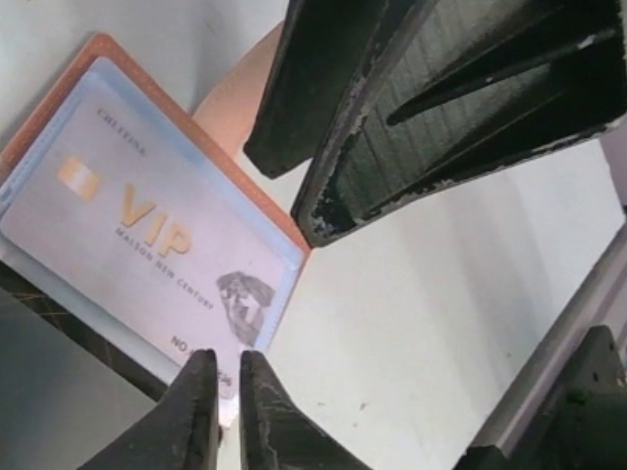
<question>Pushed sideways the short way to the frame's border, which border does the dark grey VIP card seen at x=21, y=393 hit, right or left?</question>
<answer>left</answer>
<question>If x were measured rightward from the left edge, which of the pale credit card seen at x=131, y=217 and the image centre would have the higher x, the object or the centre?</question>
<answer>the centre</answer>
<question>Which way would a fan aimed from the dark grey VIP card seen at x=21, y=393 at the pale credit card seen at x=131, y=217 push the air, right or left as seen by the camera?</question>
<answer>right</answer>
